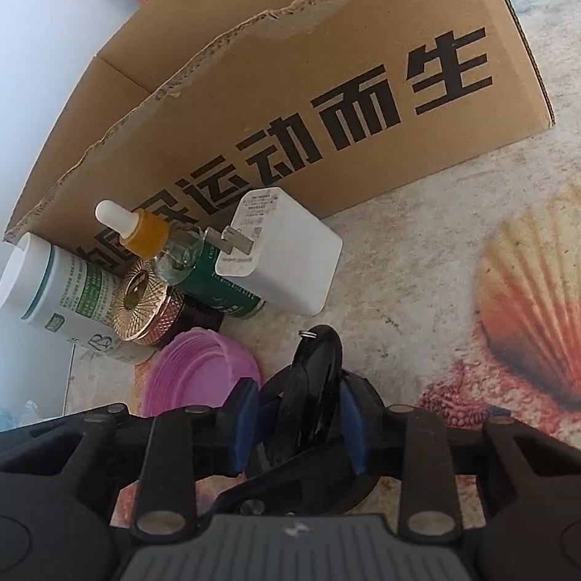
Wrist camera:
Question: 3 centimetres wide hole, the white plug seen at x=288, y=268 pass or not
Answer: no

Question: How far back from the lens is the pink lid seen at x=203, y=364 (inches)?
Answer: about 9.9 inches

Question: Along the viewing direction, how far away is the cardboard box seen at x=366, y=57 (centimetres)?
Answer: about 15.0 centimetres

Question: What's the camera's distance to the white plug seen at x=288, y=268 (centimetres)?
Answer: about 20.2 centimetres

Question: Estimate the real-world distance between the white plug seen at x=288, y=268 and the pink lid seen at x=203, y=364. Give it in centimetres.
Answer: about 8.6 centimetres

